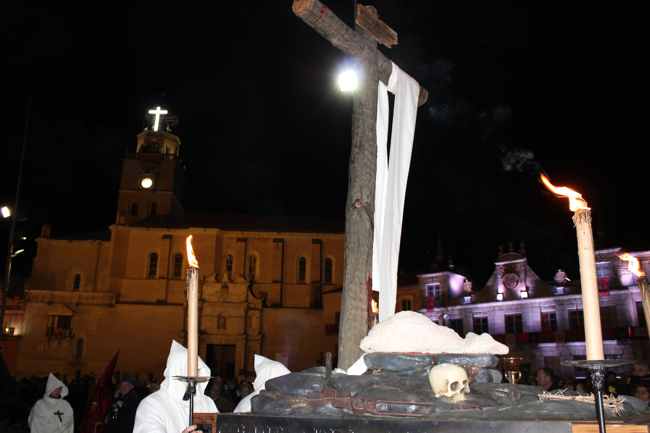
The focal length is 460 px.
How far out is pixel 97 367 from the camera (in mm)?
33344

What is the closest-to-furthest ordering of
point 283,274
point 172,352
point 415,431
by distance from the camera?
point 415,431
point 172,352
point 283,274

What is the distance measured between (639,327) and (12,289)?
186 feet

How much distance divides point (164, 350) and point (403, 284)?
1856cm

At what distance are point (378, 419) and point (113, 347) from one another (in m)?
36.4

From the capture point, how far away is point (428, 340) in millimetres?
3055

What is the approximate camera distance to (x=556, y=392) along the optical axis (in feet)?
8.93

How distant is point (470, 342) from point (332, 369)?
135cm

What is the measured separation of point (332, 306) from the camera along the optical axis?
116 feet

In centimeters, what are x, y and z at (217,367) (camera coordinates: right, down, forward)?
(-805, 1131, 3469)

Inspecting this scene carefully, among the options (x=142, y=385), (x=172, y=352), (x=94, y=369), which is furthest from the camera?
(x=94, y=369)

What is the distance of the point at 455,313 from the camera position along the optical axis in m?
32.6

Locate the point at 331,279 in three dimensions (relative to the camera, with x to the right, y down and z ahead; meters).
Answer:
(0.56, 5.44, 39.81)

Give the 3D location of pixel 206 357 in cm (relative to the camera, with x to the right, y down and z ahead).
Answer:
(-870, 1038, 3409)

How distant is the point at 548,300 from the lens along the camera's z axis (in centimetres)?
2819

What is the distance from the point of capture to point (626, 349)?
23.9 m

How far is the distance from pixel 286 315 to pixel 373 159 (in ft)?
106

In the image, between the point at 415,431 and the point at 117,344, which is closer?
the point at 415,431

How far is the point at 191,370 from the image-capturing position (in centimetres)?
285

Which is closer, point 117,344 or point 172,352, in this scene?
point 172,352

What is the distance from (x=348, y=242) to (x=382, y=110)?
69.9 inches

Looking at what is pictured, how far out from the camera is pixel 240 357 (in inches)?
1316

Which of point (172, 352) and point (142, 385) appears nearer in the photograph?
point (172, 352)
